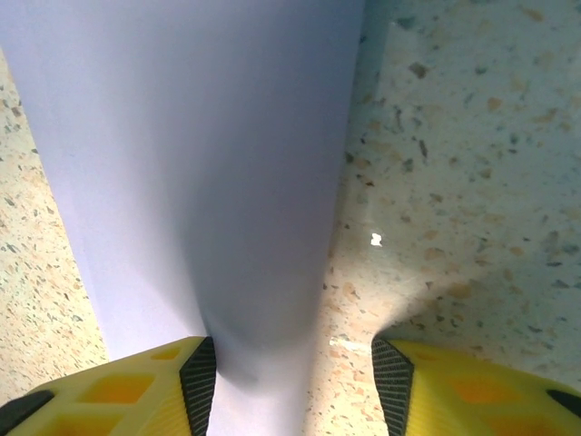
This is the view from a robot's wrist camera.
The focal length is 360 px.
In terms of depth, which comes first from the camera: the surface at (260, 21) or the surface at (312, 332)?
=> the surface at (260, 21)
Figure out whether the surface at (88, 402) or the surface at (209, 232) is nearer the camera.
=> the surface at (88, 402)
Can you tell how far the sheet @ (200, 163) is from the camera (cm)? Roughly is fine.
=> about 8cm
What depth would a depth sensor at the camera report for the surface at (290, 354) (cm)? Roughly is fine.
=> about 11cm
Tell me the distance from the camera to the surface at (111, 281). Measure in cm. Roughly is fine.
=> about 12cm
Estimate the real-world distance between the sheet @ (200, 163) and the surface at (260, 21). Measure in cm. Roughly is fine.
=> about 3cm
